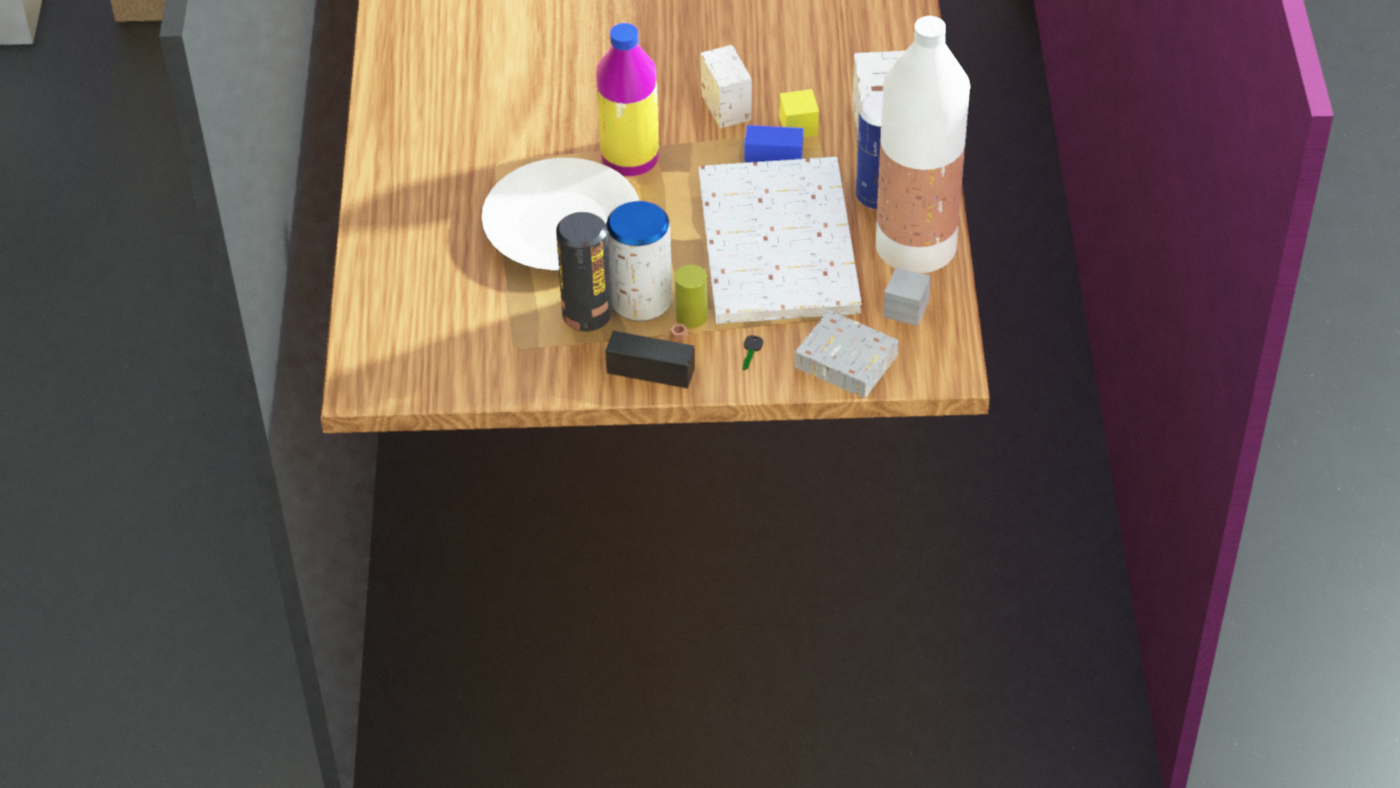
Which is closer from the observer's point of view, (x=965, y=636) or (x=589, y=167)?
(x=589, y=167)

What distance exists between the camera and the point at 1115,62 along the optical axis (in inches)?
140.75

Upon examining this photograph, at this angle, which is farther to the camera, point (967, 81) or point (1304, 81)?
point (967, 81)

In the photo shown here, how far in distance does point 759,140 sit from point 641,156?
0.133 meters

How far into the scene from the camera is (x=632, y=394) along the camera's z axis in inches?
109.58

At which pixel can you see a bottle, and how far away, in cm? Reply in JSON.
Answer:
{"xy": [627, 105], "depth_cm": 291.6}

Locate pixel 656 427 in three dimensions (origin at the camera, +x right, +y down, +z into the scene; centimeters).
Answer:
(-6.1, 4.7, 377.9)

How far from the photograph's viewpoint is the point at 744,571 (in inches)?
142.05

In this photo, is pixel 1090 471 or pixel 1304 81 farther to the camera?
pixel 1090 471

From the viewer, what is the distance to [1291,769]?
11.113 ft

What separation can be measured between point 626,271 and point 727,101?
12.70 inches

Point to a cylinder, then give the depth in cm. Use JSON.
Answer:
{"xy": [691, 296], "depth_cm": 280.5}

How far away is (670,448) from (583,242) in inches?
40.97

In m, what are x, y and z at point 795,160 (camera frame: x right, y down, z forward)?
(0.106, -0.260, 2.988)

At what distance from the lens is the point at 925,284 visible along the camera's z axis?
111.30 inches

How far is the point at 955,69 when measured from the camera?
271.9 cm

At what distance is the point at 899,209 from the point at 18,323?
163.9cm

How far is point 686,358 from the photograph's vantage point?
276.5cm

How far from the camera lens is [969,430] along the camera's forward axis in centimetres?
376.6
